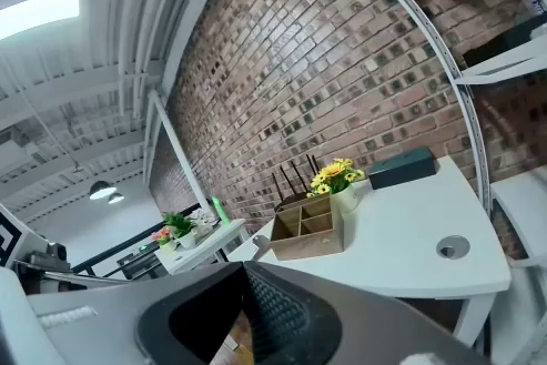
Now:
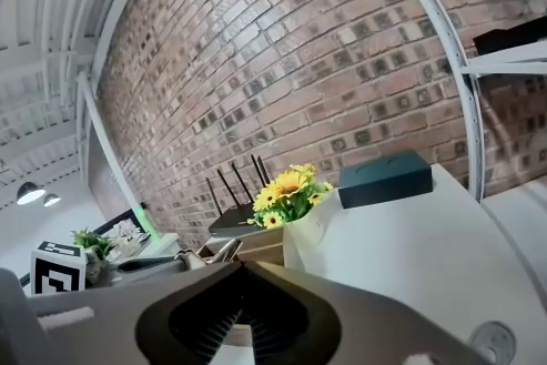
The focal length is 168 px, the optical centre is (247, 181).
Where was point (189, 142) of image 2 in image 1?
[255, 147]
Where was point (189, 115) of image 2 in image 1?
[256, 126]
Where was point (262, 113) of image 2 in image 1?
[313, 124]
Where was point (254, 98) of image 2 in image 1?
[307, 113]
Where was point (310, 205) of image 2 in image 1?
[347, 182]
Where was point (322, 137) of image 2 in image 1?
[358, 139]
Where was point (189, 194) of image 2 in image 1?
[252, 189]
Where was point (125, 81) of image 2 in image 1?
[197, 99]
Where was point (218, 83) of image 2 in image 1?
[279, 103]
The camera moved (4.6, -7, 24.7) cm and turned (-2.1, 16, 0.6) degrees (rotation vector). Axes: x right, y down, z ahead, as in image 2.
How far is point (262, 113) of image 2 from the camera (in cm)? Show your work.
In image 1: (313, 124)
Lens distortion: small
Without the rotation = (313, 124) rotated by (2.1, -16, -0.6) degrees = (263, 121)
Parallax in y = 121 - 113 = 8 px, too small to triangulate
Estimated depth ≈ 59.1 cm
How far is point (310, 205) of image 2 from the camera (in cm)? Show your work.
In image 1: (347, 182)
Lens distortion: too large to triangulate
Estimated depth ≈ 36.3 cm
